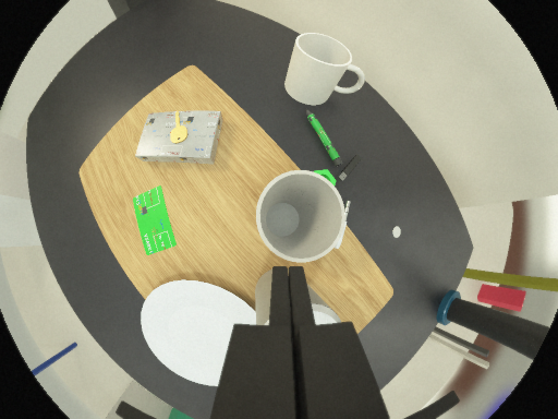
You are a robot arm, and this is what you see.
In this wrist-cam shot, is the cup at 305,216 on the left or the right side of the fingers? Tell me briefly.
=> Horizontally, the cup at 305,216 is offset from the gripper to the right.
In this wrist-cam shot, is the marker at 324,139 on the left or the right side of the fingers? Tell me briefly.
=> Horizontally, the marker at 324,139 is offset from the gripper to the right.
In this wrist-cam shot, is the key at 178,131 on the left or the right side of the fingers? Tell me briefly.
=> Horizontally, the key at 178,131 is offset from the gripper to the left.
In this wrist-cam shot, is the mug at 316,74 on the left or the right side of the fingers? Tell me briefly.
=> Horizontally, the mug at 316,74 is offset from the gripper to the right.
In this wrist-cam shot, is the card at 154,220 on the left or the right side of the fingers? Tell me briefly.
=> Horizontally, the card at 154,220 is offset from the gripper to the left.
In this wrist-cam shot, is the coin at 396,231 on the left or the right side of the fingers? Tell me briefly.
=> Horizontally, the coin at 396,231 is offset from the gripper to the right.
